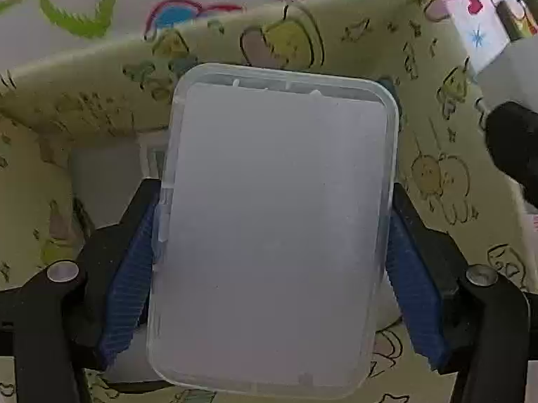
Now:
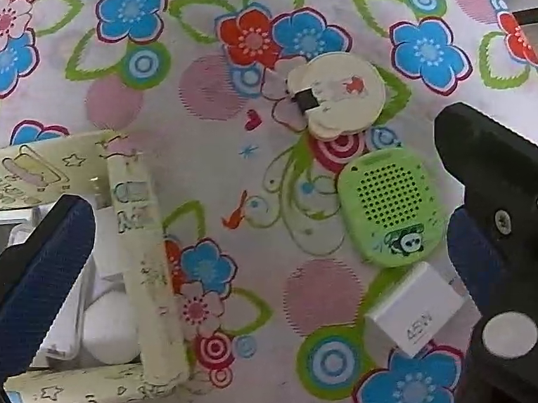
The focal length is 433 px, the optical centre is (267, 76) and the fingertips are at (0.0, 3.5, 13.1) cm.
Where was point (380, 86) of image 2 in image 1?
out of view
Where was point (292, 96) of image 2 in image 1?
out of view
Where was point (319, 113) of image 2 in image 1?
out of view
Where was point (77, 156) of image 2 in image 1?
[367, 25]
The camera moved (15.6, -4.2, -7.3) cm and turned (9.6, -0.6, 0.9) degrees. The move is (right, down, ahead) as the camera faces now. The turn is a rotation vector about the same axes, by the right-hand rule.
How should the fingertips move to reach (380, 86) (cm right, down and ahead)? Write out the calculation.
In image 1: out of view, so can't triangulate
Estimated depth ≈ 35.3 cm
Right of the camera ≈ 9.4 cm
Down from the camera ≈ 0.8 cm
From the fingertips = (right, down, depth) − fingertips = (9.4, 0.8, 35.3) − (0.0, 3.5, 13.1) = (9.4, -2.7, 22.2) cm
Between the fingers? no
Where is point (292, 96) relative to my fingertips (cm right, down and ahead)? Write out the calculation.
In image 1: out of view, so can't triangulate
Estimated depth ≈ 35.3 cm
Right of the camera = (x − centre x) × depth / focal length = (292 − 267) × 35.3 / 433 = 2.0 cm
Down from the camera = (y − centre y) × depth / focal length = (96 − 76) × 35.3 / 433 = 1.6 cm
From the fingertips = (right, down, depth) − fingertips = (2.0, 1.6, 35.3) − (0.0, 3.5, 13.1) = (2.0, -1.9, 22.2) cm
Between the fingers? no
